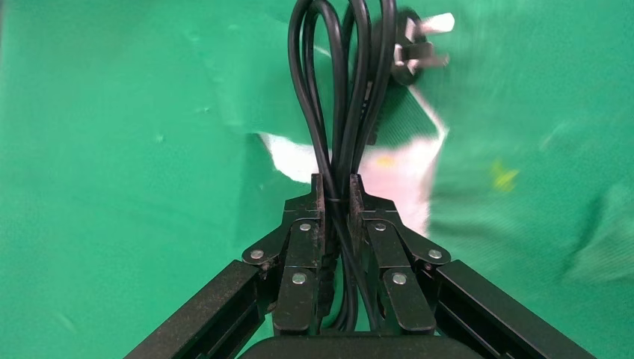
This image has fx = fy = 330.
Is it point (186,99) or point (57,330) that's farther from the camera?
Point (57,330).
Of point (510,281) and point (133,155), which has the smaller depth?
Point (510,281).
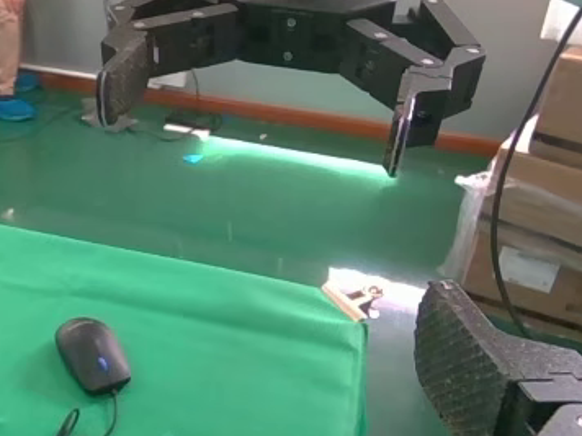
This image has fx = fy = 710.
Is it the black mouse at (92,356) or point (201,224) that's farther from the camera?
Point (201,224).
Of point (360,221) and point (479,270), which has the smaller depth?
Point (479,270).
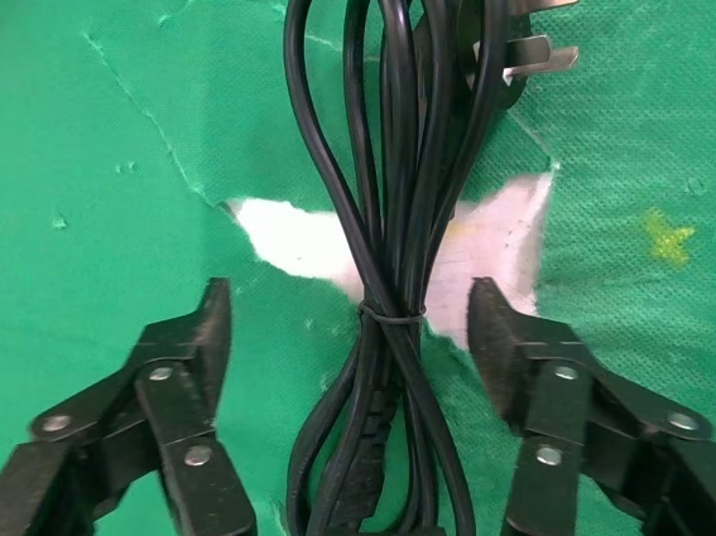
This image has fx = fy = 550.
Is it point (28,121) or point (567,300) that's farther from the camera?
Point (28,121).
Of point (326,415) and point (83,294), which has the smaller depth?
Point (326,415).
